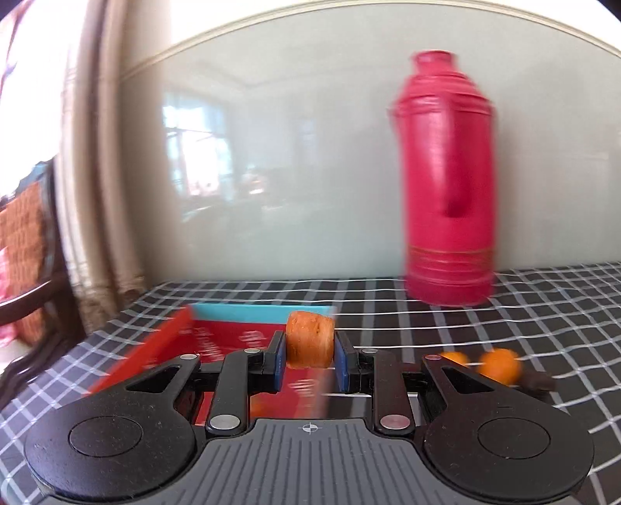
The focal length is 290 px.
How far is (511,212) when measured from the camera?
0.426 meters

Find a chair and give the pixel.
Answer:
[27,241]

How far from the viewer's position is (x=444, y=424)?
5.6 centimetres

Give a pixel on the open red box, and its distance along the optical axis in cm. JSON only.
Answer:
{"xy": [163, 342], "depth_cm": 25.9}

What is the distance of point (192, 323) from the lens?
311 millimetres

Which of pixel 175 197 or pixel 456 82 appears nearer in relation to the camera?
pixel 456 82

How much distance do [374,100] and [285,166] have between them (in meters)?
0.199

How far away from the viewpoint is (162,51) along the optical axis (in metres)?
0.461

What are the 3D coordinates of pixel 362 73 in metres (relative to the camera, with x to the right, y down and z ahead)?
(0.092, -0.336, 0.415)

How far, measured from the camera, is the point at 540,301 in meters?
0.315

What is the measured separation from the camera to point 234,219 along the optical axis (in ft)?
1.785

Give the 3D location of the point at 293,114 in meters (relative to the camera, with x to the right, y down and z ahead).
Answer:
(-0.029, -0.273, 0.463)

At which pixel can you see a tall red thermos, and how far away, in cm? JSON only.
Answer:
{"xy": [450, 182], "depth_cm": 29.7}

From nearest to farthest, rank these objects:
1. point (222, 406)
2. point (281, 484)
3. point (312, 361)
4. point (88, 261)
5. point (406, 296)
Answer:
1. point (281, 484)
2. point (222, 406)
3. point (312, 361)
4. point (406, 296)
5. point (88, 261)

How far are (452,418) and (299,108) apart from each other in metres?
0.514

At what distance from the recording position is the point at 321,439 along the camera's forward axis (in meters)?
0.055

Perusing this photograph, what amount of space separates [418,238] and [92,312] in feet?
2.131

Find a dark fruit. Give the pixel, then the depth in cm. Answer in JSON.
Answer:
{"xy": [540, 383], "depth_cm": 16.2}

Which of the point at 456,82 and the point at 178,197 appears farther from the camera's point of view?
the point at 178,197

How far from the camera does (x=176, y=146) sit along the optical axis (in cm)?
52.5

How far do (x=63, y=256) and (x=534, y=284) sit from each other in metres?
0.998
